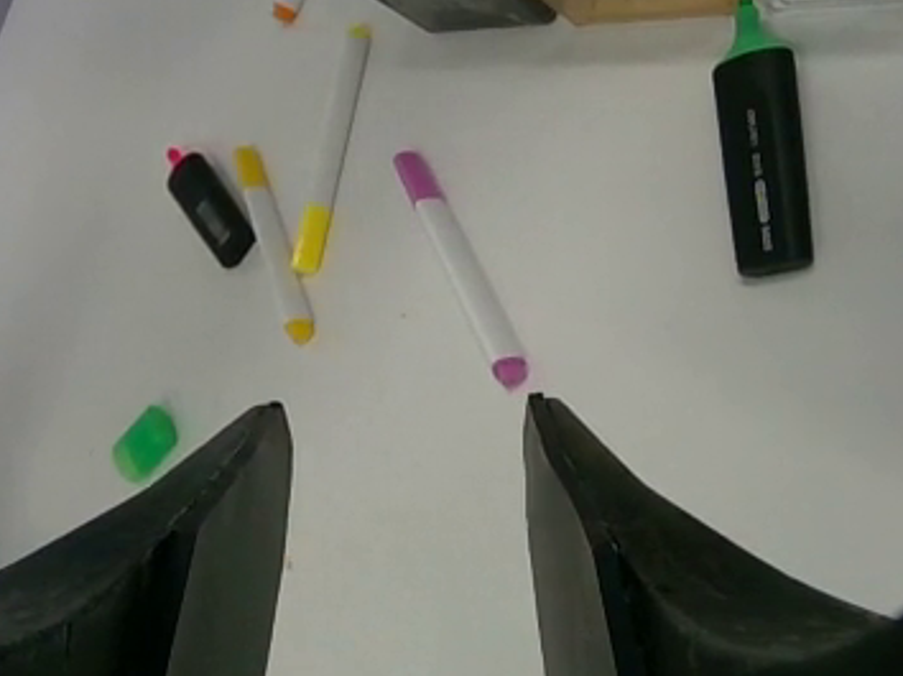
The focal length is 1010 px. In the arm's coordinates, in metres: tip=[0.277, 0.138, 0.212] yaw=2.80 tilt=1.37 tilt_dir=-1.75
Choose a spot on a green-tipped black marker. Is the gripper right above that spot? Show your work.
Green-tipped black marker: at (756, 80)
Spot straight below the gripper: (851, 579)
Gap right in the image ~ 0.006 m, ignoring height (the point only appears left of the landing spot because of the viewpoint)
Gap up in the image ~ 0.154 m
Image right, in the arm's axes = (cos(yaw), sin(yaw)) = (cos(2.80), sin(2.80)) = (-0.942, 0.335)
Image up, in the arm's axes = (-sin(yaw), cos(yaw)) = (-0.335, -0.942)
Move = gap right * image right + gap up * image up = 0.006 * (-0.942, 0.335) + 0.154 * (-0.335, -0.942) = (-0.057, -0.143) m
Goal = tip + move = (0.277, 0.138) + (-0.057, -0.143) = (0.220, -0.005) m
Distance to move = sqrt((-0.057)**2 + (-0.143)**2) = 0.154 m
Lined up (within 0.02 m)? 0.154 >= 0.02, so no
